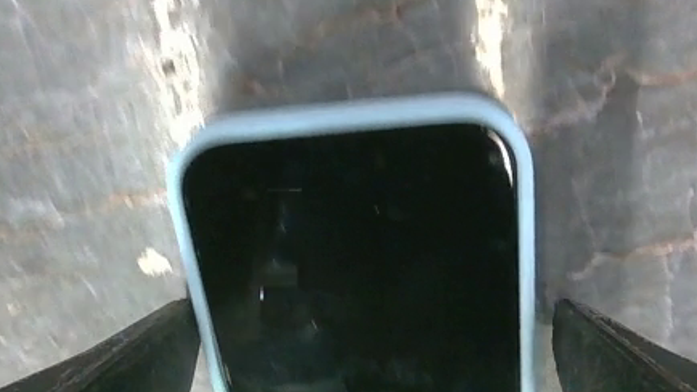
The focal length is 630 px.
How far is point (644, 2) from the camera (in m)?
0.124
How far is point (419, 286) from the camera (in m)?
0.142
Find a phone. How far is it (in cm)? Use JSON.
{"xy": [358, 233], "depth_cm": 13.8}
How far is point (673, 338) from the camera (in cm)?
15.4
